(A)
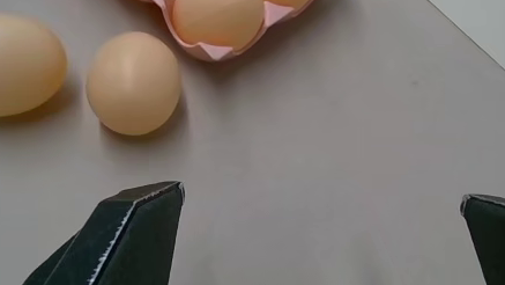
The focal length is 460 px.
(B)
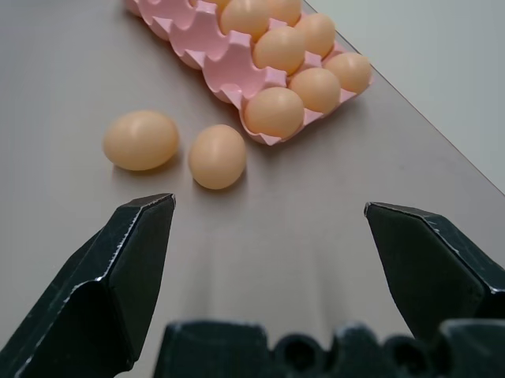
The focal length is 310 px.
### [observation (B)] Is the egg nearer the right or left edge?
Left.

